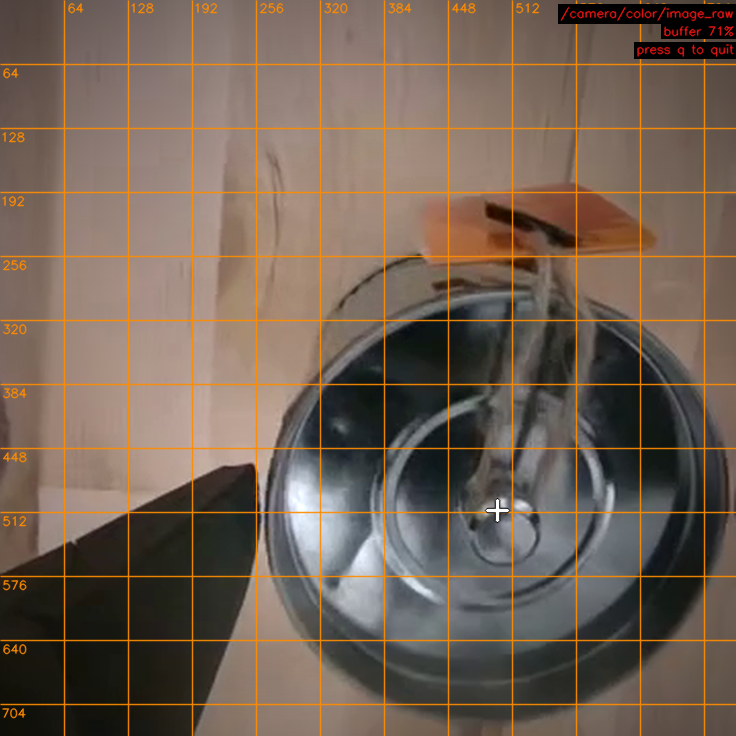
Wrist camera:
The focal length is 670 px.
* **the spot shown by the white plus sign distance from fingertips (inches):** 0.2
